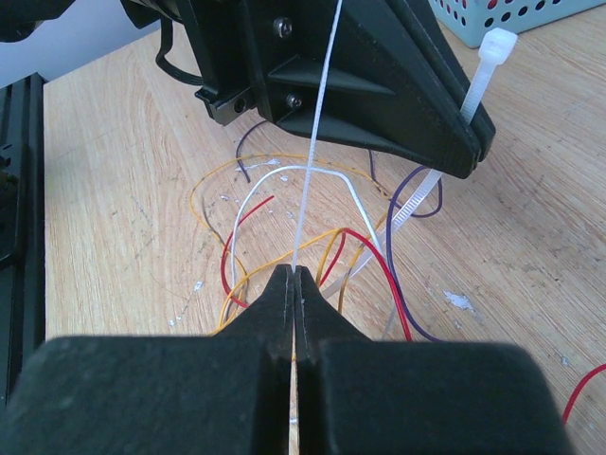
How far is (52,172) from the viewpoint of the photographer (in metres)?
0.396

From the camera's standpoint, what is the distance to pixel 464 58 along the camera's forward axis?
0.337 metres

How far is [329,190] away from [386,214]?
50 millimetres

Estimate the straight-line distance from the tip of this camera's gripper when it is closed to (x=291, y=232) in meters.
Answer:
0.115

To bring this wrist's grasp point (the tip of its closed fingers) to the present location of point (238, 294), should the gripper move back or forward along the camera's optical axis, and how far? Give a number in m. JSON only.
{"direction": "forward", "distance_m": 0.094}

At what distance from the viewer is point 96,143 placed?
40.7cm

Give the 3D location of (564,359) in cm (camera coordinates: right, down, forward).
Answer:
(12.4, 6.2, 17.6)

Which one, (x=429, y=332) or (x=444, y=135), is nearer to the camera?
(x=444, y=135)

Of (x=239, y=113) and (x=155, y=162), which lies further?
(x=155, y=162)

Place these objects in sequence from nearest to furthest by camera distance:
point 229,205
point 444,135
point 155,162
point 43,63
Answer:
point 444,135 < point 229,205 < point 155,162 < point 43,63

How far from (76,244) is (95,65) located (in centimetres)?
36.6

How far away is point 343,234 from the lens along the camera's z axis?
250 mm

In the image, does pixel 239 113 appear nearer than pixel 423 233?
Yes

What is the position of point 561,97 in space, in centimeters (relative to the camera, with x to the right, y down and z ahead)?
(19.5, -10.1, 27.9)

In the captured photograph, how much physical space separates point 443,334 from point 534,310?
0.049 meters

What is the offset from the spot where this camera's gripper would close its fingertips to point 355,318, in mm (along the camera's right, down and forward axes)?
(35, 33, 66)

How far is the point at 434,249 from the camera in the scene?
22.8cm

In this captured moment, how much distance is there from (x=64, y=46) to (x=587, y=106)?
2.261ft

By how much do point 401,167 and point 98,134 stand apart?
34.5cm

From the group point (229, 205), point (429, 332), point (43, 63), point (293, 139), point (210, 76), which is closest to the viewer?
point (210, 76)

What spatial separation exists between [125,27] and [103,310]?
524mm

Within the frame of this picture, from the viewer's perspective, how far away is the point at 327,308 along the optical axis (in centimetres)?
9.8

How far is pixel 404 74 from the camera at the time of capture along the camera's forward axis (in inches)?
4.40

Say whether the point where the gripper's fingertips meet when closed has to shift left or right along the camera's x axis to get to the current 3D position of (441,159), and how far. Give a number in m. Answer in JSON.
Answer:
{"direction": "right", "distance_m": 0.052}

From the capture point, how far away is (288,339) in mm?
77

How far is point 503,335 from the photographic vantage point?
0.621ft

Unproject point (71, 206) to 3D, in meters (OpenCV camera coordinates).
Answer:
(-0.222, -0.022, 0.350)
